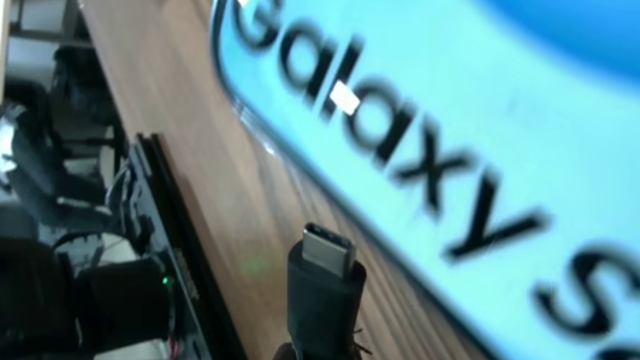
### If I'm looking through this camera, how far away is the spot at (48,46)? Roughly is fine.
roughly 202 cm

### Say which is nearer to the lens: the spot at (81,20) or the spot at (135,347).
the spot at (135,347)

### Looking at this photo, what's the depth of the spot at (240,322)? Roughly is fine.
roughly 33 cm

